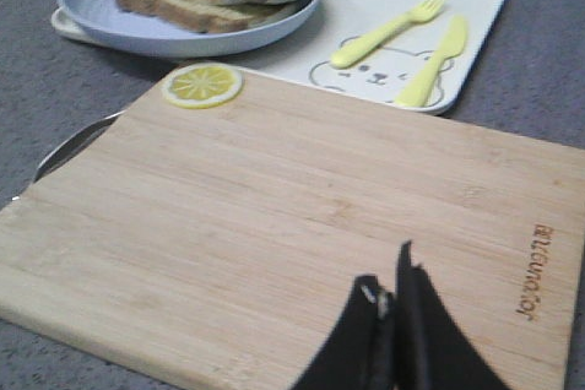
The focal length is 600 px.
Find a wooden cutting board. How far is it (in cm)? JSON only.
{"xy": [193, 253], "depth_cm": 33.7}
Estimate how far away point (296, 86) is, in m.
0.47
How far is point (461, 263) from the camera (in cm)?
33.5
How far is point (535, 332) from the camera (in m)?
0.30
